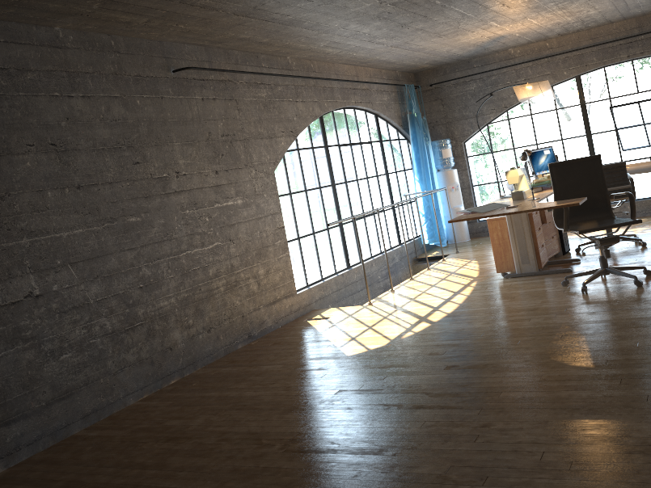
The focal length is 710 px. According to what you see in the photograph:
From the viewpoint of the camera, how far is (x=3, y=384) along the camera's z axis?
3.95m

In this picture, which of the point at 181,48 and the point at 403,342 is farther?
the point at 181,48

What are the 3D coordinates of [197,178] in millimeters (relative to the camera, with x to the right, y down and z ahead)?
(-1016, -517, 5628)

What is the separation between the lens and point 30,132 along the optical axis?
4.25m

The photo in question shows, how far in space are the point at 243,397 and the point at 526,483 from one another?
2.15 m

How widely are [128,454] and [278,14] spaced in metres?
3.26

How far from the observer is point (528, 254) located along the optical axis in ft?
21.8

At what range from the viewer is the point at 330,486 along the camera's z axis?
117 inches

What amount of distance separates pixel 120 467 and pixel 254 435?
2.22ft

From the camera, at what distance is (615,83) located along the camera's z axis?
21.8m

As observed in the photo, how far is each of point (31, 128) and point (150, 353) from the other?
1720mm

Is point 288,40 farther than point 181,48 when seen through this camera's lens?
Yes

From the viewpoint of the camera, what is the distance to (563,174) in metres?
5.89

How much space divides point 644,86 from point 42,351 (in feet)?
67.3

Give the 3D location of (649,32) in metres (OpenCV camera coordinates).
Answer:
(4.01, -2.62, 8.73)

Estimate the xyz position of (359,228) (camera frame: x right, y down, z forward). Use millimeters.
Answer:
(1547, -738, 32767)

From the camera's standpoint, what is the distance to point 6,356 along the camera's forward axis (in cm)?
398

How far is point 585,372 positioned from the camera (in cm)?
378

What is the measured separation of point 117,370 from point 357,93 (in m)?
4.94

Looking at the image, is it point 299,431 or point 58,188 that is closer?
point 299,431

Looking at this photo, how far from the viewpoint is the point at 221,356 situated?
565 centimetres

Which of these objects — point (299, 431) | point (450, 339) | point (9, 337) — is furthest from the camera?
point (450, 339)

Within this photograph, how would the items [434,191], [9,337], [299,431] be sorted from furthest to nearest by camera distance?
1. [434,191]
2. [9,337]
3. [299,431]
